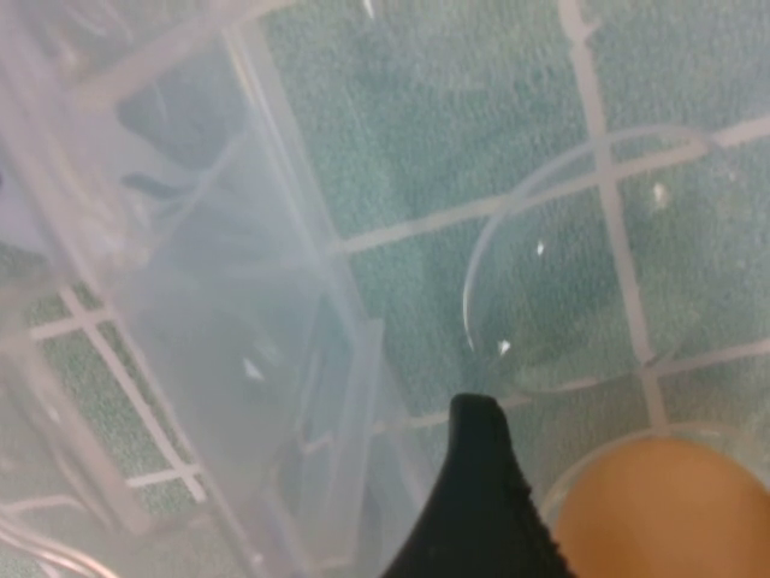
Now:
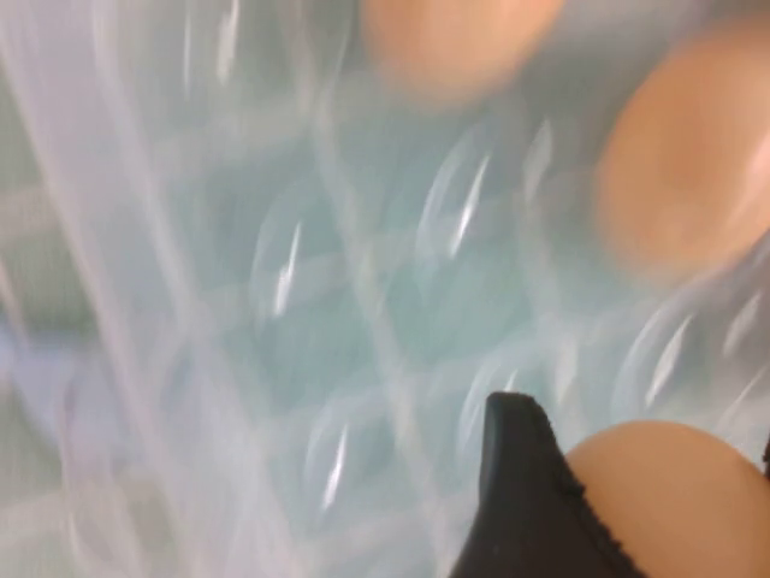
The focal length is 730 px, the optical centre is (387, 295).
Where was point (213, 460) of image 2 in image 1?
[266, 260]
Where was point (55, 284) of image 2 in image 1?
out of view
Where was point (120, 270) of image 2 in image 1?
out of view
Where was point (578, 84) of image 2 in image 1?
out of view
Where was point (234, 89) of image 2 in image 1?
out of view
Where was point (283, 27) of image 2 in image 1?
out of view
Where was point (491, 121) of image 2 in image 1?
out of view
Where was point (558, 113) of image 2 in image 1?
out of view
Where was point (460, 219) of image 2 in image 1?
out of view
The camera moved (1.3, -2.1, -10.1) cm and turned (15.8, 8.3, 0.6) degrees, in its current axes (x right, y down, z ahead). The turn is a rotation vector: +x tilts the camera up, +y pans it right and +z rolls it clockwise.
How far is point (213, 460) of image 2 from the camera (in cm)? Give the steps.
Match in image 1: (266, 260)
Lens distortion: small
Corrected for the turn = (266, 260) rotated by (-15.8, -8.3, -0.6) degrees = (149, 469)
Shift in x = 149 - 213 = -64 px
Pixels from centre = 149 - 387 = -238 px
Depth = (focal length * move right - pixels from centre * move ahead) / shift = (730 * 1.3 - (-238) * (-10.1)) / (-64) = (949 - 2403.8) / (-64) = -1454.8 / (-64) = 22.7 cm
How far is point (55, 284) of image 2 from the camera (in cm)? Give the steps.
Match in image 1: out of view, so can't triangulate
Depth by eye ≈ 20.7 cm
